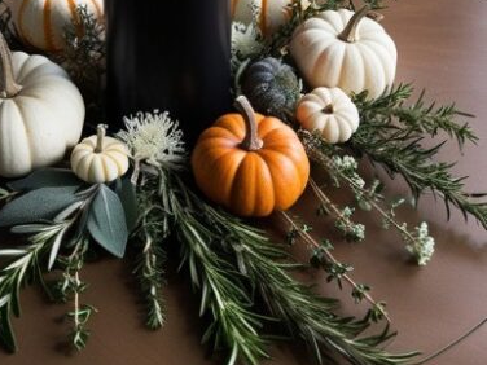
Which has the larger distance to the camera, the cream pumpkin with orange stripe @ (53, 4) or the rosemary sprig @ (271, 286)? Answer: cream pumpkin with orange stripe
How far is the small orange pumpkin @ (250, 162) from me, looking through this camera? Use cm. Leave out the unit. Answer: 97.7
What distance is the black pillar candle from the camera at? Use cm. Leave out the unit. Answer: 98.0
